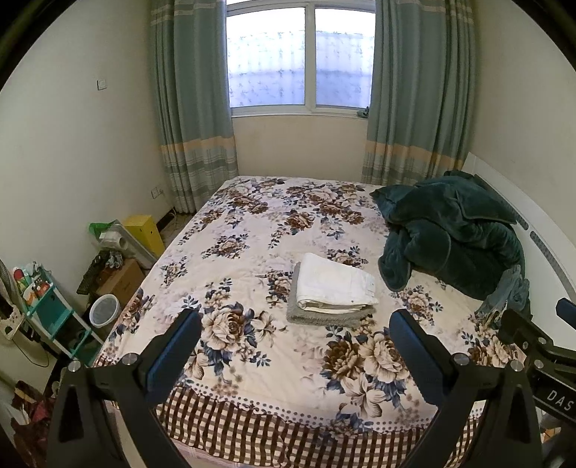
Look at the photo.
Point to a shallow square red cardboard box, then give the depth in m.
I can't find the shallow square red cardboard box in this picture.
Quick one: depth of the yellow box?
1.56 metres
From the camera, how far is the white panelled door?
I can't find the white panelled door in this picture.
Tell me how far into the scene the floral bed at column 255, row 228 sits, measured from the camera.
1.23 metres
